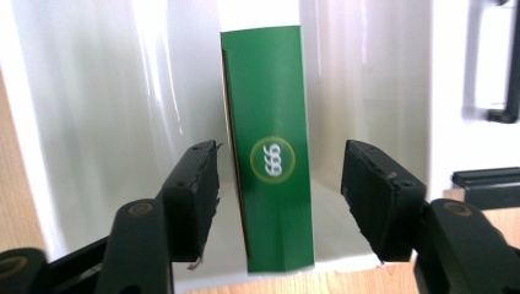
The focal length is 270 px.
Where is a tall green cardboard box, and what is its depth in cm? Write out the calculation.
Pixel: (263, 42)
Endpoints: (231, 139), (305, 133)
Apparent span = √((305 - 231)² + (139 - 133)²) = 74 px
Real span ≈ 2.7 cm
Depth = focal length × real span / apparent span = 270 × 2.7 / 74 = 9.9 cm
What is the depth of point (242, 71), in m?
0.091
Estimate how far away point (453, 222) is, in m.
0.062
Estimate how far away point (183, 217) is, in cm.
7.2
